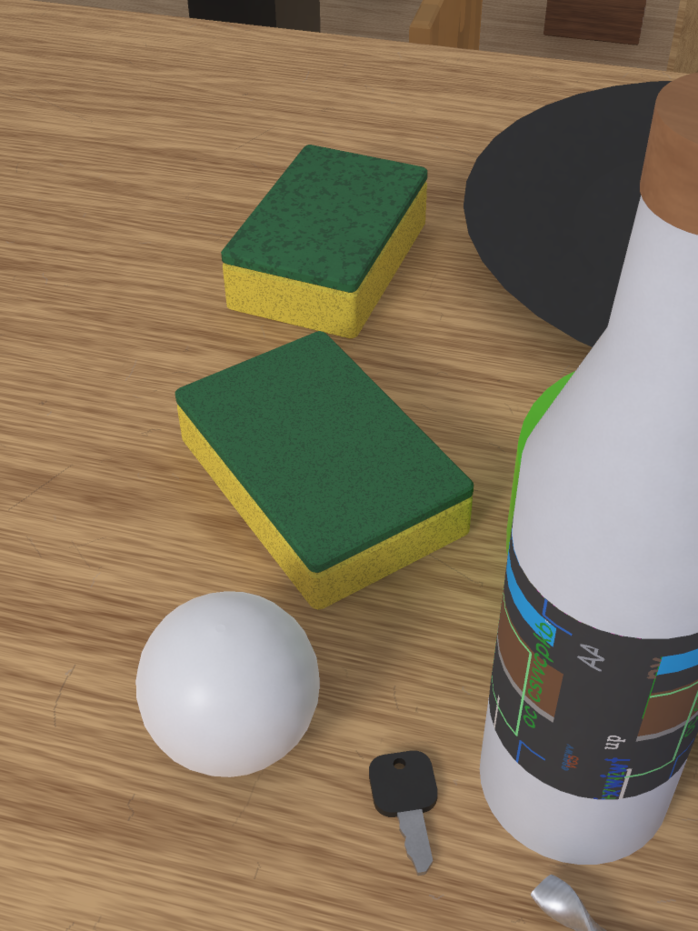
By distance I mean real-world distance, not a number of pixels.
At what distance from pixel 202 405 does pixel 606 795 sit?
0.712 feet

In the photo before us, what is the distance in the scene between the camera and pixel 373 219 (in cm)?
53.1

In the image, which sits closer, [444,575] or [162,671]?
[162,671]

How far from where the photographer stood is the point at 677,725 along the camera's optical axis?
0.982 feet

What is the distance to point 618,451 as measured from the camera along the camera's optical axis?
0.243 m

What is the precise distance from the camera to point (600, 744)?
301mm

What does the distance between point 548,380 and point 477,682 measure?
159mm

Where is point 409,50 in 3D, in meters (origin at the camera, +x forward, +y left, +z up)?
(0.715, -0.037, 0.255)

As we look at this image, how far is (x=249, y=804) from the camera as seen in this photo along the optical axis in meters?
0.364

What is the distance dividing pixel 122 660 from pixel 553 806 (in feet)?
0.516

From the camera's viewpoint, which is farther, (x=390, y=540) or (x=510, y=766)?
(x=390, y=540)

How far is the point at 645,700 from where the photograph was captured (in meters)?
0.285

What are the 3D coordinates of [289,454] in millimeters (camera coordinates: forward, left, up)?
(433, 22, 4)

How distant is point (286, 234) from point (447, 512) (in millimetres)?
171

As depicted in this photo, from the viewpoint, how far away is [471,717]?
0.385 metres

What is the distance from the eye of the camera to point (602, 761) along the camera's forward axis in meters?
0.307

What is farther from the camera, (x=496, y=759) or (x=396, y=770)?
(x=396, y=770)

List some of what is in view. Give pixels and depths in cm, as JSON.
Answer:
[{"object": "key", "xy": [406, 799], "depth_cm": 36.1}]
